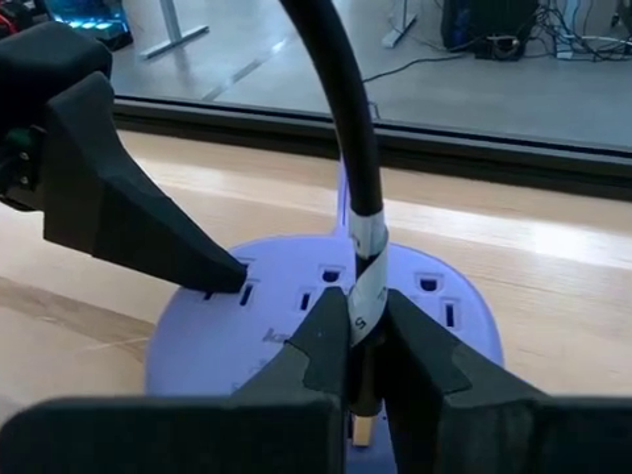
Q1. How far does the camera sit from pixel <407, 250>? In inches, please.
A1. 5.9 inches

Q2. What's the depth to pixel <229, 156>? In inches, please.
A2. 10.7 inches

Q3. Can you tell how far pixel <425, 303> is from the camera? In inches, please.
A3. 5.2 inches

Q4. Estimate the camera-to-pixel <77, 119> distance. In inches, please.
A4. 5.0 inches

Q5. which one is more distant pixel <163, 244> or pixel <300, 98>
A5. pixel <300, 98>

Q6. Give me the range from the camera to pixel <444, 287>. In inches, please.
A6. 5.3 inches

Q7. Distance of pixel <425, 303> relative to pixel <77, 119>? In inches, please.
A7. 4.7 inches

